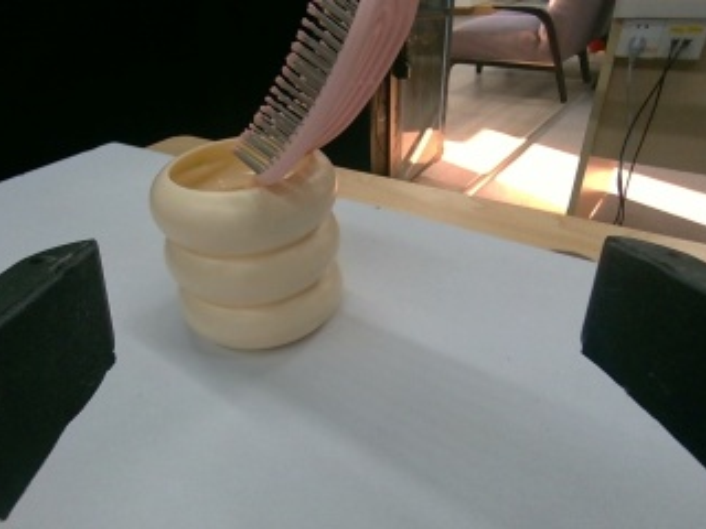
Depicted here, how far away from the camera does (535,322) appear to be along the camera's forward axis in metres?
0.291

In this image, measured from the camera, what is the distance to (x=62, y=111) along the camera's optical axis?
1112 millimetres

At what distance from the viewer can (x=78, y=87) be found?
1.120 m

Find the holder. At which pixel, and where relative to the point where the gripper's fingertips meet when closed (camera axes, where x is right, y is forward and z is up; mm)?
(250,250), offset (-50, 122, 14)

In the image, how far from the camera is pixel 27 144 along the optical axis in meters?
1.078

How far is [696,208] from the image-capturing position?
72.38 inches

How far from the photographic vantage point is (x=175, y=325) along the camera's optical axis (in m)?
0.295

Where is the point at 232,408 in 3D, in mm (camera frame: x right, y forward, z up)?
(-62, 240, -74)

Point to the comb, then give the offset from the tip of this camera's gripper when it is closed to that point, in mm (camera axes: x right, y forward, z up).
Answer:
(332,78), offset (-7, 67, 76)

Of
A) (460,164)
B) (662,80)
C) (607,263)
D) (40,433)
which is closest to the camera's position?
(40,433)

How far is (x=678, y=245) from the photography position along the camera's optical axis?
15.64 inches

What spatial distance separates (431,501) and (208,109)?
1.358m

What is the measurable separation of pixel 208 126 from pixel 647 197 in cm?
165.4

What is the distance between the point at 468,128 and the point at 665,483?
8.805 ft

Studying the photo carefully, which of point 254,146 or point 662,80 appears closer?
point 254,146

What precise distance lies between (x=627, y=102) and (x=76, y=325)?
4.877 ft

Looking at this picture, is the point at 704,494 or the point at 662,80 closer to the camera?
the point at 704,494

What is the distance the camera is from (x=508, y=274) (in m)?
0.333

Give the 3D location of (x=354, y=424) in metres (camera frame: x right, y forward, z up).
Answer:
(0.000, 0.232, -0.077)
